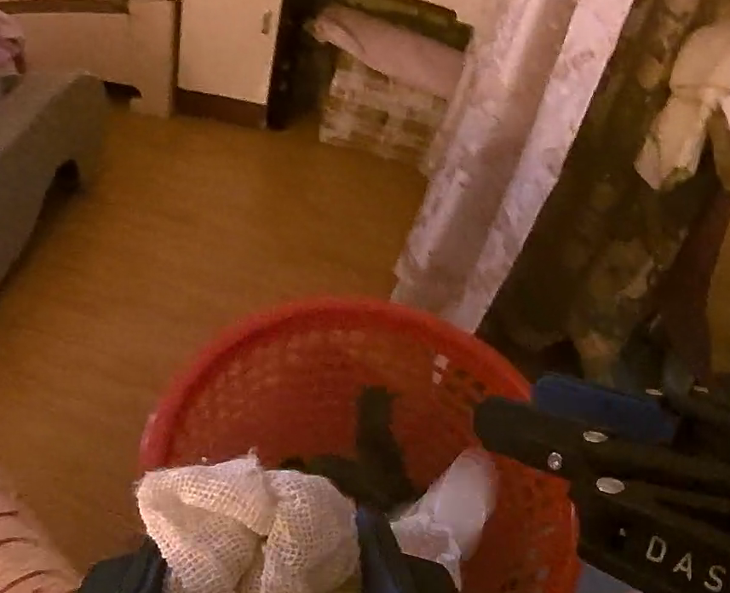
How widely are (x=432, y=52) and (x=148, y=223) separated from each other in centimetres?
91.7

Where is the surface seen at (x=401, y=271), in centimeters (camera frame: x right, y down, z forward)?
(7.0, -4.9, 100.6)

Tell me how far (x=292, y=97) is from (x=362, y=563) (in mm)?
1675

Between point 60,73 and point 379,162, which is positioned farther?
point 379,162

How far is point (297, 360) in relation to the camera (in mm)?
276

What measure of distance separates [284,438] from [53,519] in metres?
0.60

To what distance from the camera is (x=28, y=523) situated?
0.14 m

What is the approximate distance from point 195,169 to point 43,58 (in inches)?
28.65

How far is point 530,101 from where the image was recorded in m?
0.65

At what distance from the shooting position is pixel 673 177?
636 mm

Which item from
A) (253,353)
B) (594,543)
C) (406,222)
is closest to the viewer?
(594,543)

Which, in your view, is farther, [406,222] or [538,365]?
[406,222]

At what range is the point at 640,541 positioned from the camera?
89 mm

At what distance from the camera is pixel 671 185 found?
0.66 metres

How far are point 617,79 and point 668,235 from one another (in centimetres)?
26.4

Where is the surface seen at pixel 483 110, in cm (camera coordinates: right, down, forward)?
(17.6, -26.9, 71.4)

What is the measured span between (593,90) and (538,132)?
0.354 feet

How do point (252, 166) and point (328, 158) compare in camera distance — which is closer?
point (252, 166)

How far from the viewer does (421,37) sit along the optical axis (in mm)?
1415

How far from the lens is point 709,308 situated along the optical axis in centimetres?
65.7

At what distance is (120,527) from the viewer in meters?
0.66

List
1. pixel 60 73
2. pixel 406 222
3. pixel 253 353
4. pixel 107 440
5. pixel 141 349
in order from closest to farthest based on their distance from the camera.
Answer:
pixel 253 353 → pixel 107 440 → pixel 141 349 → pixel 60 73 → pixel 406 222

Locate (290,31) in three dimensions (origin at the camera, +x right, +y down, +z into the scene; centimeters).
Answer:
(-17.9, -77.7, 138.7)
